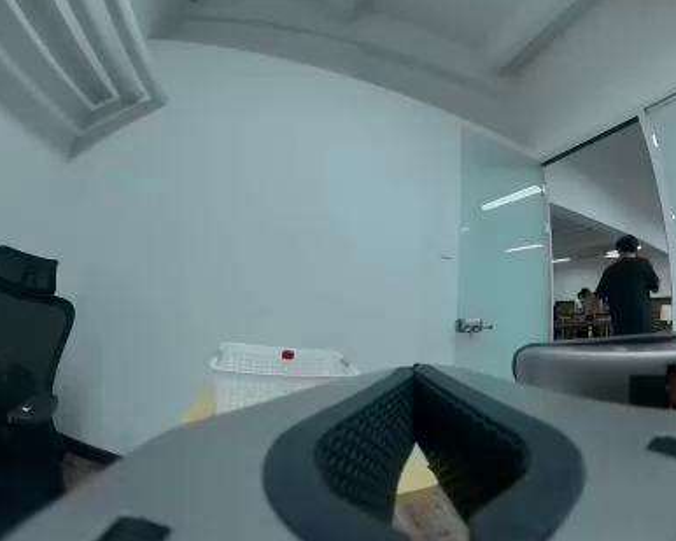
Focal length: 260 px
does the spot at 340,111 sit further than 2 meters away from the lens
nope
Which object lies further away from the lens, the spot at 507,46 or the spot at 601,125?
Looks like the spot at 507,46.
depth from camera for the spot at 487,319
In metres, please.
The camera is 1.5 meters from the spot at 487,319.
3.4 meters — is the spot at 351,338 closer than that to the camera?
yep
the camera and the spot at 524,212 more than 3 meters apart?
nope
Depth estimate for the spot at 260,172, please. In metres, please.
The camera is 1.4 meters from the spot at 260,172.
